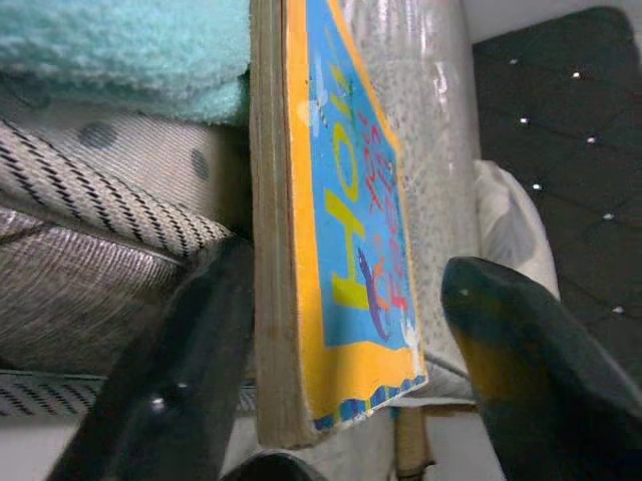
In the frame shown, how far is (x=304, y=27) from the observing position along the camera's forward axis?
127 mm

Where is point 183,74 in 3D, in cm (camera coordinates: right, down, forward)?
(-3.1, -3.6, 8.8)

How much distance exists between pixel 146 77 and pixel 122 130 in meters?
0.018

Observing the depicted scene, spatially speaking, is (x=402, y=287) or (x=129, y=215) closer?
(x=129, y=215)

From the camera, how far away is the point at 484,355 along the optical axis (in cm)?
8.3

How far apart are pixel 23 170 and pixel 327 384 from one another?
7.7 centimetres

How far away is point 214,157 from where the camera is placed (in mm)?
121

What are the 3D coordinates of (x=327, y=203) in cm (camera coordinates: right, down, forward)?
(0.1, -1.1, 12.7)

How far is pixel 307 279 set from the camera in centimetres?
10.3

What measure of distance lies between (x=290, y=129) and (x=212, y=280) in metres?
0.046

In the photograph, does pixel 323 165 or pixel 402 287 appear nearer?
pixel 323 165

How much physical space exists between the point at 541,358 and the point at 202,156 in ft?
0.316

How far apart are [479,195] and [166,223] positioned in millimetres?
1096

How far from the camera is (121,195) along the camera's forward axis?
8.1cm

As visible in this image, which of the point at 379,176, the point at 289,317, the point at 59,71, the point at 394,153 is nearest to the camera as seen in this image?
the point at 59,71

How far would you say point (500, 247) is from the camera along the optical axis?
1022 millimetres

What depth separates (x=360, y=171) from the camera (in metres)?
0.181

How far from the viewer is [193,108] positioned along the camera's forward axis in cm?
10.6

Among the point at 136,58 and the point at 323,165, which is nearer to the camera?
the point at 136,58

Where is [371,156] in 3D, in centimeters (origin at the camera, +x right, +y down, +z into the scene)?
(2.4, -4.3, 21.1)

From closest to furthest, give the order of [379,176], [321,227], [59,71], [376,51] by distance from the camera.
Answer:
1. [59,71]
2. [321,227]
3. [379,176]
4. [376,51]

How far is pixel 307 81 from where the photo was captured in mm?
123

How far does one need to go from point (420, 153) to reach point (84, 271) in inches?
17.47
